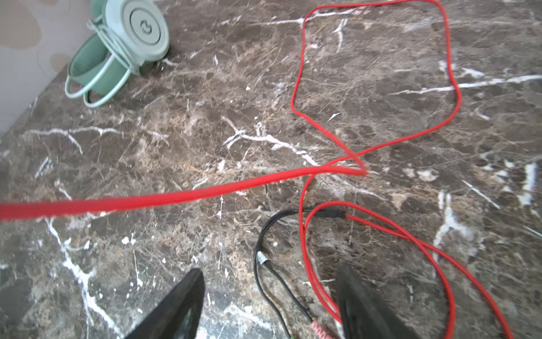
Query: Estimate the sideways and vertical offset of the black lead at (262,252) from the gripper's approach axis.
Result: 0.2 in to the left; 2.8 in down
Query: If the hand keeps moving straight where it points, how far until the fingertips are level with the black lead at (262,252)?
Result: Approximately 2.9 in
